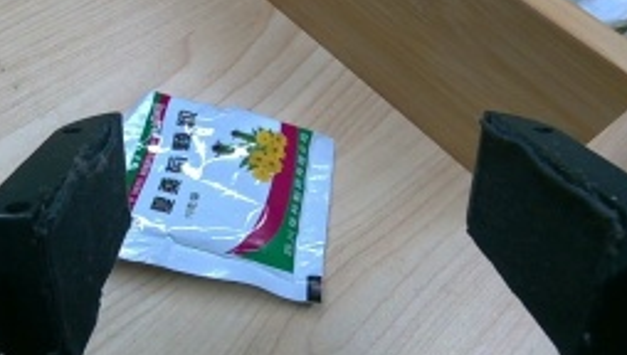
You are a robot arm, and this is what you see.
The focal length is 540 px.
* **depth separation the spot at [124, 191] to the spot at [386, 92] (m):** 0.123
* **depth to the spot at [134, 289] (m):** 0.171
* **the spot at [480, 218] or the spot at [149, 55] in front:** spot at [480, 218]
